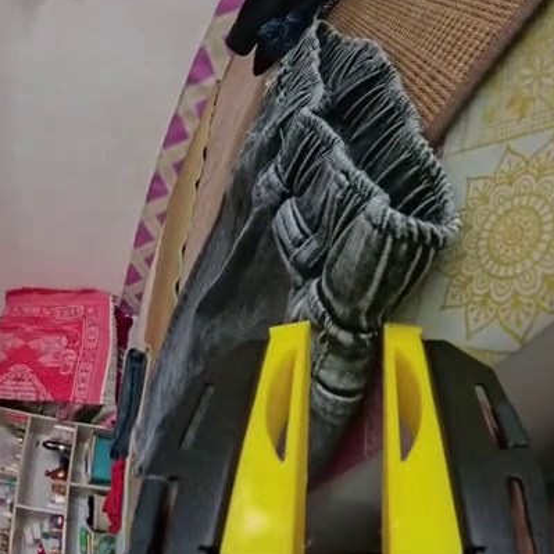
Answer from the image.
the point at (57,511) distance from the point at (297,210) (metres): 3.6
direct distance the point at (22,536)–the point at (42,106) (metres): 3.2
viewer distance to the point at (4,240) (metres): 3.0
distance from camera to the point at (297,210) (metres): 0.3
